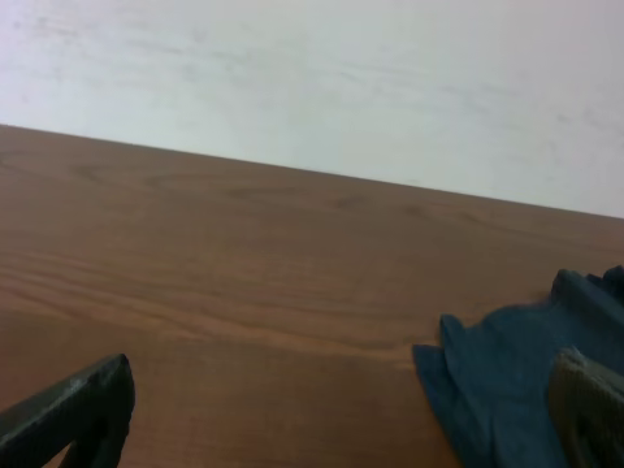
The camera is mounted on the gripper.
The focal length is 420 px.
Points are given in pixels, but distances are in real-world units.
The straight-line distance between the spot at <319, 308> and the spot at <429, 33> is 0.364 meters.
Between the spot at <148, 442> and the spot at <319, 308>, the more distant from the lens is the spot at <319, 308>.
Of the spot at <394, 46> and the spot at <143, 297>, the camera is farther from the spot at <394, 46>.
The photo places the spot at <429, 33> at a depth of 0.501 meters.
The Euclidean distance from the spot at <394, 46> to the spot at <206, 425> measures 0.461 meters.
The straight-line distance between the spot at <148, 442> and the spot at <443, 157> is 0.481 meters.
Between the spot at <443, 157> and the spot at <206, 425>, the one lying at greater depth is the spot at <443, 157>.
